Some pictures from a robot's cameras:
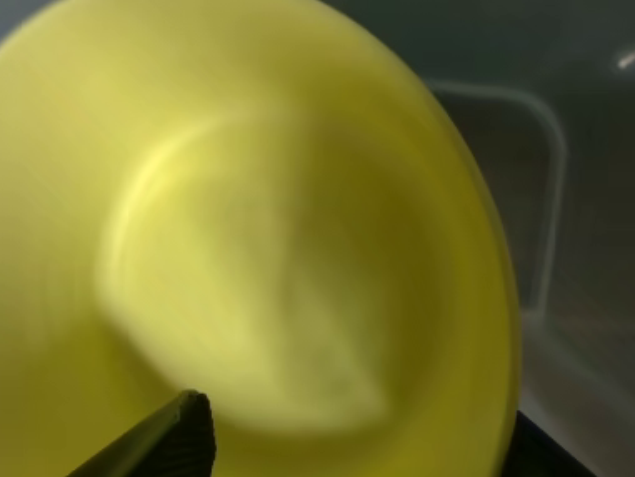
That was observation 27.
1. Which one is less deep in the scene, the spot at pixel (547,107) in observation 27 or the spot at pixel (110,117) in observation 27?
the spot at pixel (110,117) in observation 27
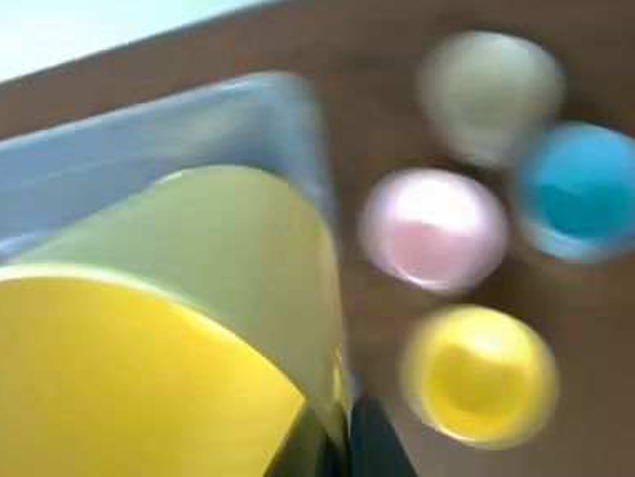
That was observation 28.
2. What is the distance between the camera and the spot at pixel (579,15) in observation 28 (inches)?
17.6 in
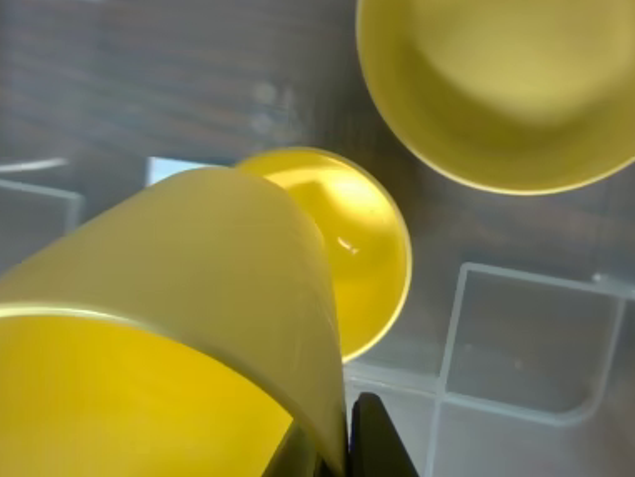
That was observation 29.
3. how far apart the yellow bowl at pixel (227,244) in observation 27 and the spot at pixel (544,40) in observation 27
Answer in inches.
4.6 in
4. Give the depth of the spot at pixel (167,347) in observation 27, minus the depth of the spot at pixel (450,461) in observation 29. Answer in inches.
-5.3 in
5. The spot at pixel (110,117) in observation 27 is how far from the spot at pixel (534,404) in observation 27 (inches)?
6.0 in
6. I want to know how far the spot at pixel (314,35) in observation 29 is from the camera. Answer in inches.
10.3 in
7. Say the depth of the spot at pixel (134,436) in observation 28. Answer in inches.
5.2 in
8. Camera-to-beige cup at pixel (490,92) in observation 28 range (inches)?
14.9 in
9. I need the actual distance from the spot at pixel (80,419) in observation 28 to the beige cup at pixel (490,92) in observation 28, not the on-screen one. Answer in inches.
13.4 in
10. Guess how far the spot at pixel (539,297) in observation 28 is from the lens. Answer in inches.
15.4 in
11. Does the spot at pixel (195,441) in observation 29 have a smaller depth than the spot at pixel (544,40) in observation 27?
yes
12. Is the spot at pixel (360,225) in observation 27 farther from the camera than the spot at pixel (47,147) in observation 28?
no
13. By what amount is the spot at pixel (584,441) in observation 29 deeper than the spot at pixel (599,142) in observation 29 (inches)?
2.3 in
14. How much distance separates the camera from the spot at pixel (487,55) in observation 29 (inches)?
9.1 in
